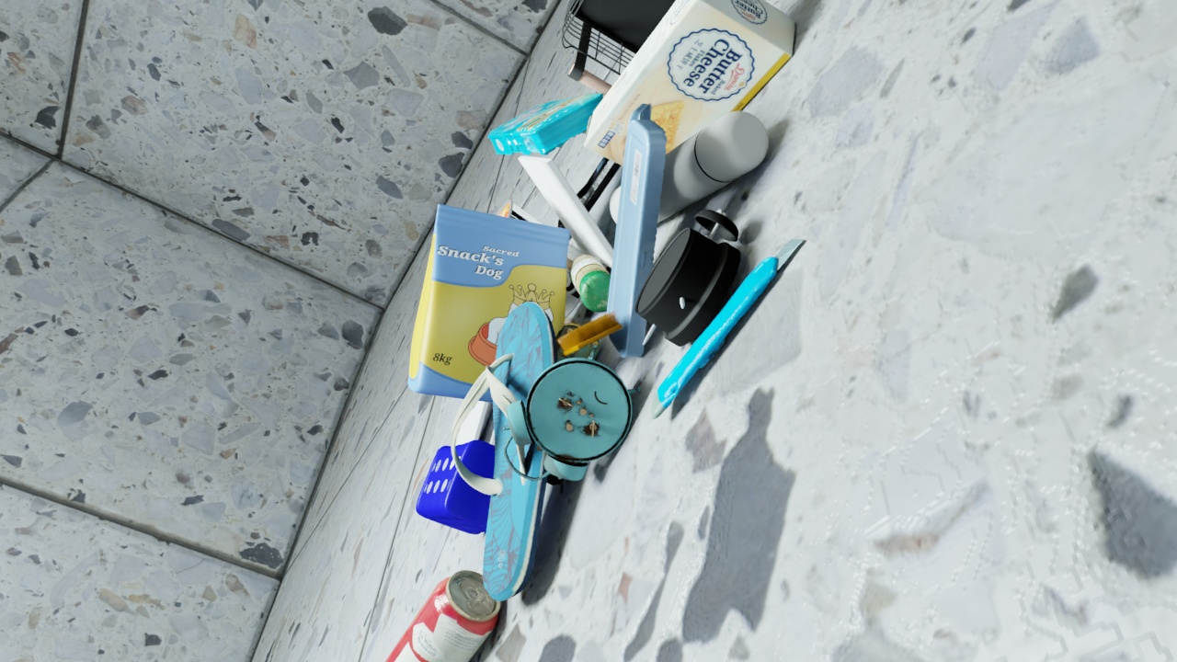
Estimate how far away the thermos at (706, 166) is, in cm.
78.1
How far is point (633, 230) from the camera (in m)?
0.736
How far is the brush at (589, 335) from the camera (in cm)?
77.4
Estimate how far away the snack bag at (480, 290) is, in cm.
93.5
